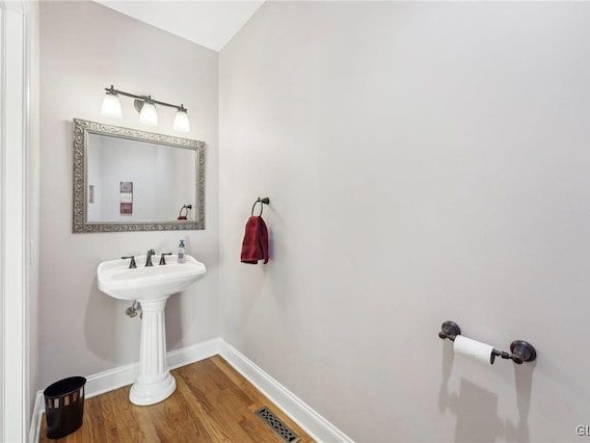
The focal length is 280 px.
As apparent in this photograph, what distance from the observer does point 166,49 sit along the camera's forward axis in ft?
6.90

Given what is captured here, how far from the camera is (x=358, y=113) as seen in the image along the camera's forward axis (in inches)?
52.1

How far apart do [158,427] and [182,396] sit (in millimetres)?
272

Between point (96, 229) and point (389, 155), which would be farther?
point (96, 229)

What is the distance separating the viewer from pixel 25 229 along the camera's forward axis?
3.66 feet

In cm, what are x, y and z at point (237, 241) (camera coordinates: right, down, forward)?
(-46, 16, 217)

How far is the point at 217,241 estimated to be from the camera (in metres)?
2.38

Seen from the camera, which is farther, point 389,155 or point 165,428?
point 165,428

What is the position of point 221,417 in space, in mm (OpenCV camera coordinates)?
(-452, 1198, 1661)

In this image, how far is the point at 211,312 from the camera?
237 cm

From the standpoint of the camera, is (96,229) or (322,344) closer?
(322,344)

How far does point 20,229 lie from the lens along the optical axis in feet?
3.62

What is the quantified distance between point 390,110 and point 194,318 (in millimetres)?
2096

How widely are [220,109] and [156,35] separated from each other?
2.25 feet

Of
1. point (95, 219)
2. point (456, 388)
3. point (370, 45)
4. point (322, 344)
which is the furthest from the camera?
point (95, 219)

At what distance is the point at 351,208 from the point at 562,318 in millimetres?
793

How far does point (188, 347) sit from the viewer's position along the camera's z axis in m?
2.23

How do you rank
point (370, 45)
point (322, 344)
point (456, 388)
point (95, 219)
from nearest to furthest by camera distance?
point (456, 388), point (370, 45), point (322, 344), point (95, 219)

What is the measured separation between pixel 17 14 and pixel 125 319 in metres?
1.82

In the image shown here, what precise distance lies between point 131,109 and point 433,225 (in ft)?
6.88

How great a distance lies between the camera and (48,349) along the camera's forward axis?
165 centimetres

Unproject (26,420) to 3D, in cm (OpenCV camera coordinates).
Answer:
(-121, 90, 118)

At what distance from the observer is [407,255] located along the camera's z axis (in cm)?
116
